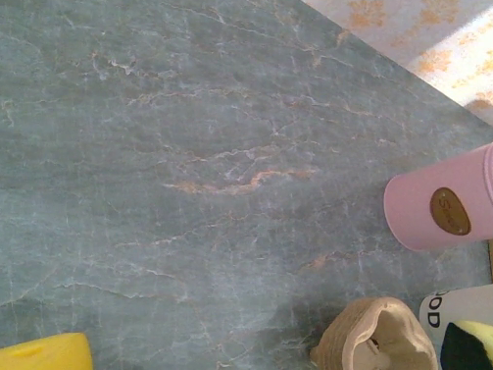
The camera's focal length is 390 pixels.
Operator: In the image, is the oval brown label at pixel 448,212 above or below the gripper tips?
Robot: Above.
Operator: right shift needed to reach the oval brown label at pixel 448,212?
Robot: Yes.
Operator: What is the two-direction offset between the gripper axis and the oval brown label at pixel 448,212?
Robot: Right by 202 mm / down by 126 mm.
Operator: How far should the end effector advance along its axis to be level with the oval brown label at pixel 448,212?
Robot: 308 mm.
